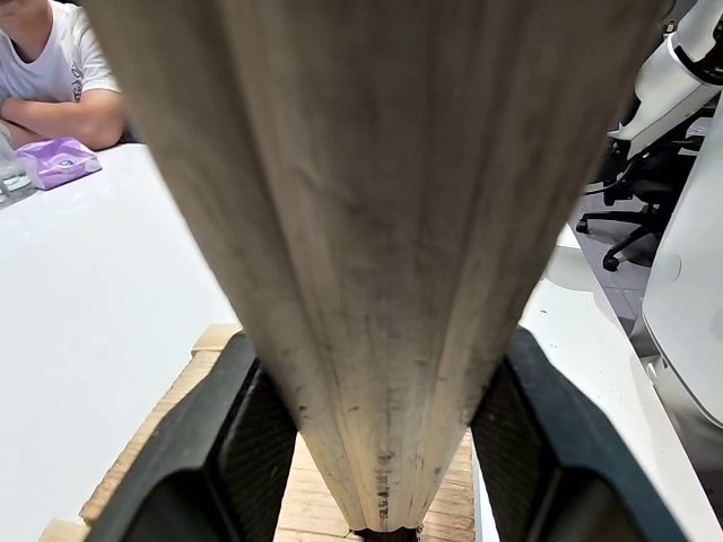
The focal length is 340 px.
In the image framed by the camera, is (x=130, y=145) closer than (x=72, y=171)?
No

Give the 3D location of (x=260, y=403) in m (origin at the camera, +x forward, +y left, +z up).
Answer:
(0.062, 0.021, -0.020)

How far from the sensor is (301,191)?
38 mm

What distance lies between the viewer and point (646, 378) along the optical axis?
0.976 feet

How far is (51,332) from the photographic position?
1.188 ft

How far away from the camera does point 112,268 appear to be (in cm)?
45.0

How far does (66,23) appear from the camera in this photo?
32.20 inches

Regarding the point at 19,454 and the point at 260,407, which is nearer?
the point at 260,407

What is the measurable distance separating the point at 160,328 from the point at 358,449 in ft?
1.195

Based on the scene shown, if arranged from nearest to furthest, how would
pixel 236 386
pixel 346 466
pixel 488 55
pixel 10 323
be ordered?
pixel 488 55 → pixel 236 386 → pixel 346 466 → pixel 10 323

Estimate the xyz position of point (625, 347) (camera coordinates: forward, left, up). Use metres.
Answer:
(0.325, -0.237, -0.051)

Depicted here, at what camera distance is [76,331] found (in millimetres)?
363

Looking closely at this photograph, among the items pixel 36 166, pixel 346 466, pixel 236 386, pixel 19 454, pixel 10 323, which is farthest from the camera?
pixel 36 166

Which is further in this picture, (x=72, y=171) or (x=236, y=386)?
(x=72, y=171)

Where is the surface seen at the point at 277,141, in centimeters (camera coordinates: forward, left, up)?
(3.5, 1.0, 1.6)

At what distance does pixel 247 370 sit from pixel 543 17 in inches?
2.50

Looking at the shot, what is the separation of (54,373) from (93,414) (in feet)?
0.256

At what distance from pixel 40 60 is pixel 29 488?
3.543 feet

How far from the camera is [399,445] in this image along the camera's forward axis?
72mm

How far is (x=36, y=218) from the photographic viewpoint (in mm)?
571

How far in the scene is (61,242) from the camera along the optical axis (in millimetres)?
507

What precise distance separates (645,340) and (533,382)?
0.349 meters
